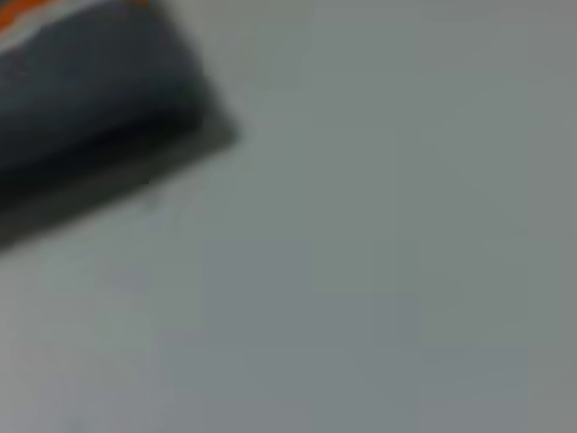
Looking through the camera, the towel located at (7, 66) is about 48.9 centimeters away.
The point at (286, 279) lies at roughly 46.5 centimeters from the camera.
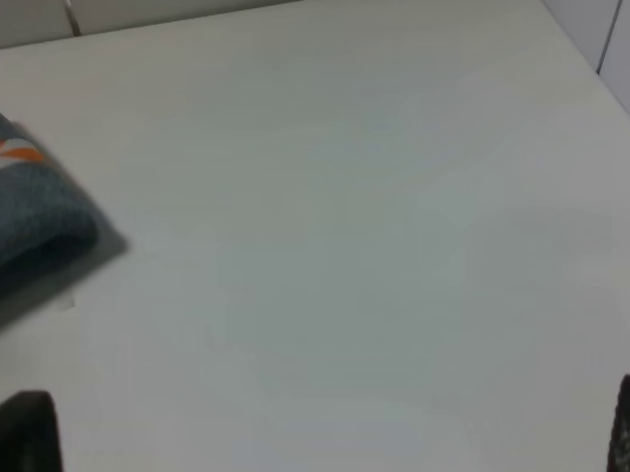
Looking through the camera, the point at (217, 93) is about 59.1 centimeters away.
The point at (463, 223) lies at roughly 49.3 centimeters from the camera.
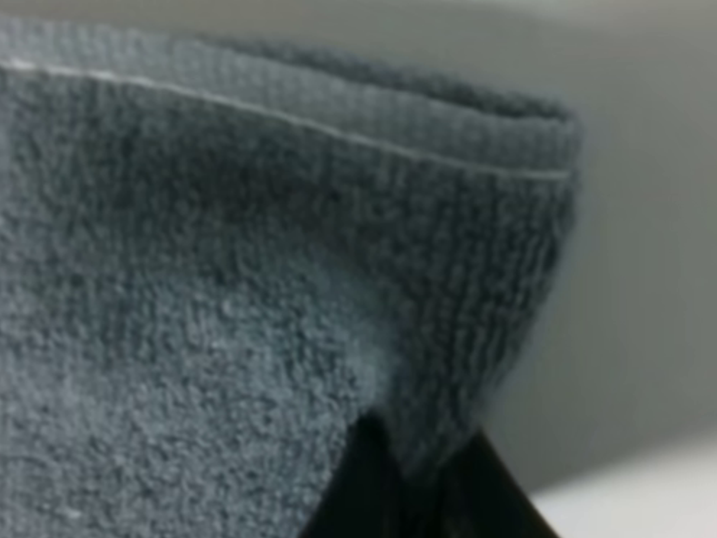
Looking through the camera, the point at (706, 75) is about 9.2 centimeters away.
The point at (107, 460) lies at roughly 10.6 centimeters from the camera.
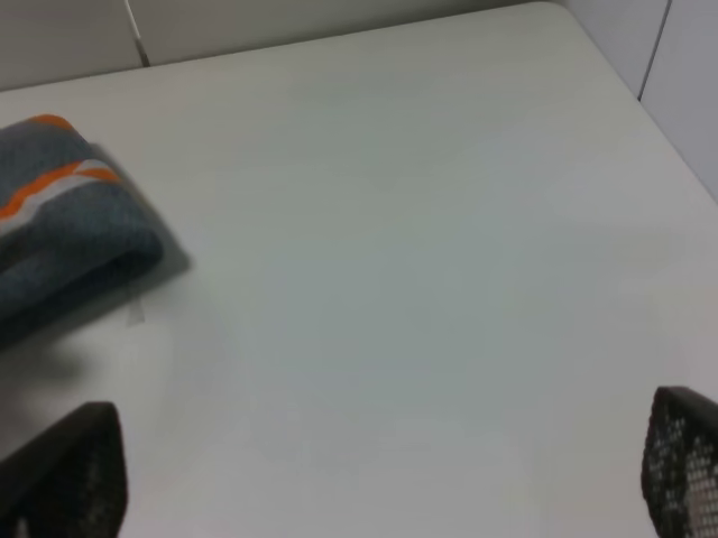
Looking through the camera, the point at (399, 473) is about 38.7 centimeters away.
The towel located at (67, 237) lies at roughly 46.1 centimeters from the camera.
